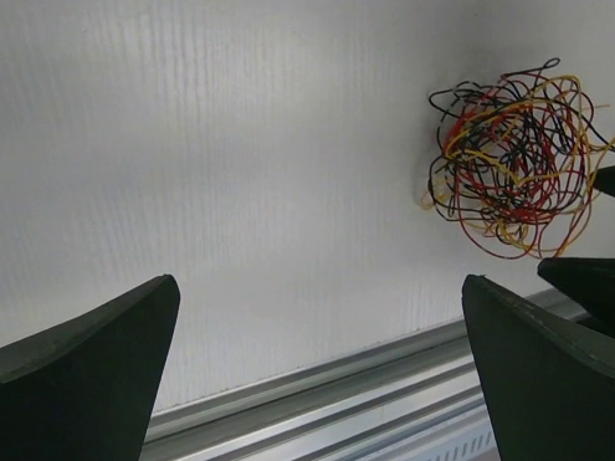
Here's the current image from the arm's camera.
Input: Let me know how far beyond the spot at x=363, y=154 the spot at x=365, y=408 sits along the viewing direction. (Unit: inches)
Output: About 3.1 in
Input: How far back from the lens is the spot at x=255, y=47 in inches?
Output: About 9.5 in
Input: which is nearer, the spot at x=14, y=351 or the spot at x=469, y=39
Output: The spot at x=14, y=351
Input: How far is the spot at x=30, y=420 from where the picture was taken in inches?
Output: About 3.0 in
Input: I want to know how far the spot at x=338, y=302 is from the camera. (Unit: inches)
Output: About 12.7 in
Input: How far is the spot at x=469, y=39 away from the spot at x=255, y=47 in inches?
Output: About 5.5 in
